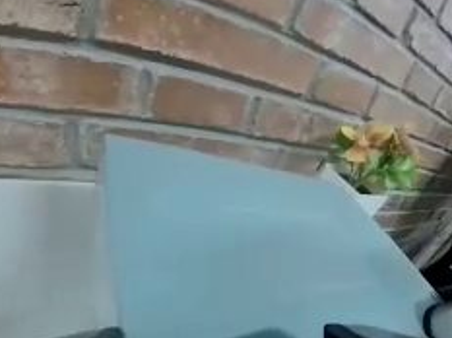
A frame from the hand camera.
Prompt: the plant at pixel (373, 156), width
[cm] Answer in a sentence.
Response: In reality, the plant at pixel (373, 156) is 10.2 cm wide.

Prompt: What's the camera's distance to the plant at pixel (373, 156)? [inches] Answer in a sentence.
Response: The distance from the camera to the plant at pixel (373, 156) is 12.1 in.

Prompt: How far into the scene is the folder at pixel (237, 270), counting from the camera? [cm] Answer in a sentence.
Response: The depth of the folder at pixel (237, 270) is 10.8 cm.

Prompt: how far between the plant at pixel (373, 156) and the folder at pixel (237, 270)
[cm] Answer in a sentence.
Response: The actual distance between the plant at pixel (373, 156) and the folder at pixel (237, 270) is close to 26.4 cm.

